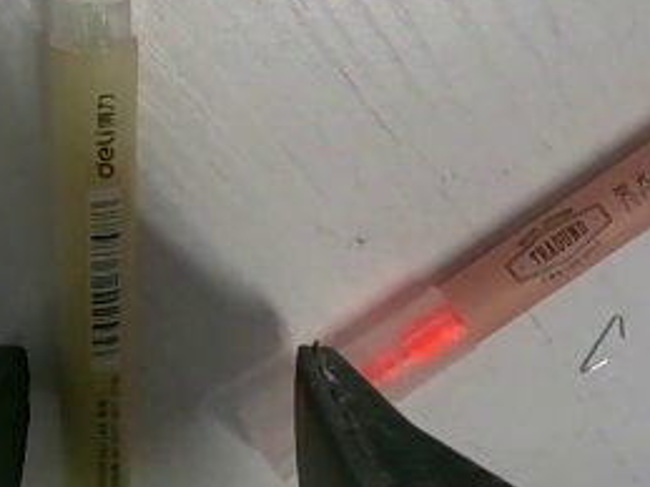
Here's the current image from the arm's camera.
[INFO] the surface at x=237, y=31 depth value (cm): 13
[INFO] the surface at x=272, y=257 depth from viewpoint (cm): 15
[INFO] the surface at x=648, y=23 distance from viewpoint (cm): 15
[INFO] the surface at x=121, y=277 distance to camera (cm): 13
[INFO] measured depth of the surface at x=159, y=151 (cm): 14
